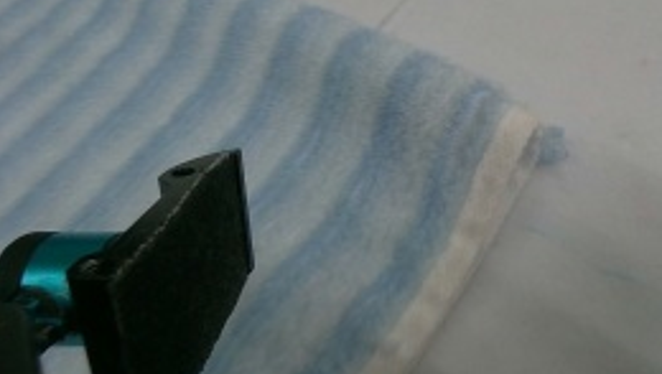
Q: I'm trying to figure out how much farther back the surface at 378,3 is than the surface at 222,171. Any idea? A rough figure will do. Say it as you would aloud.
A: Three inches
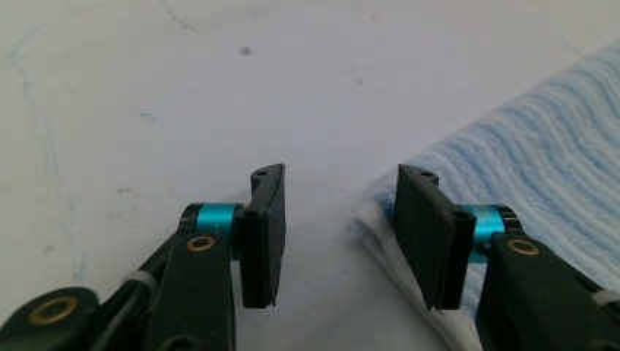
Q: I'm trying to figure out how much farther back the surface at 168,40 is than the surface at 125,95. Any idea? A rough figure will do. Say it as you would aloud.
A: One inch
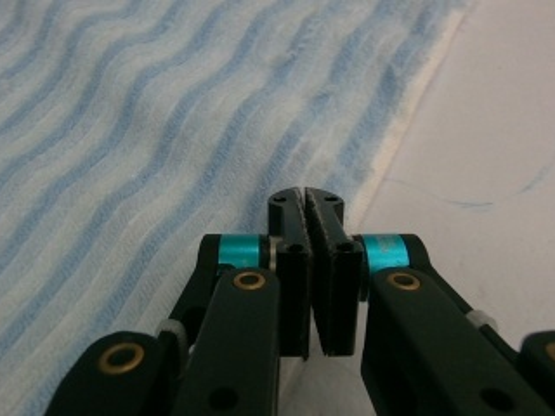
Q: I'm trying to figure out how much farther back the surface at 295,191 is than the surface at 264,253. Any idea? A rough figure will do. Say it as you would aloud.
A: One inch
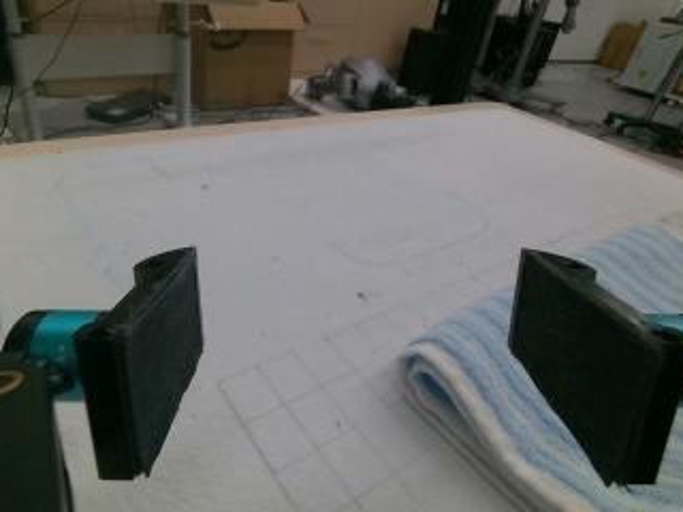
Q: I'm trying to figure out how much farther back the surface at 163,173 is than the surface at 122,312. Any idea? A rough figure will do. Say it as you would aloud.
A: Eleven inches
